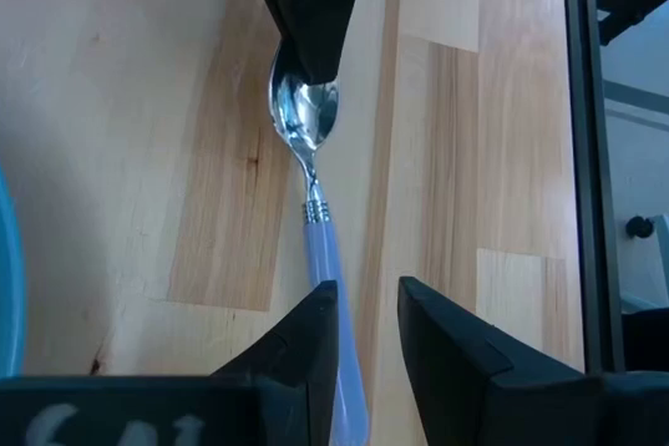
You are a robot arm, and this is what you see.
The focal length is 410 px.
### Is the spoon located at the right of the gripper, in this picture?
No

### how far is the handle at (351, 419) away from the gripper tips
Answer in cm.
The Euclidean distance from the gripper fingertips to the handle at (351, 419) is 6.2 centimetres.

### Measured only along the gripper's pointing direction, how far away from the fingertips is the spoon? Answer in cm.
Along the tool axis, the spoon sits beyond the tool tip by 7.6 centimetres.

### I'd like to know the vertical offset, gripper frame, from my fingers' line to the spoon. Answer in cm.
In the end effector frame, the vertical misalignment between the approach axis and the spoon is 4.6 centimetres up.

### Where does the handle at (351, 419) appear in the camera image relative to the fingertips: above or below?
In the camera image, the handle at (351, 419) is below the fingertips.

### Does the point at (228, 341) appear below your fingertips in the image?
Yes.

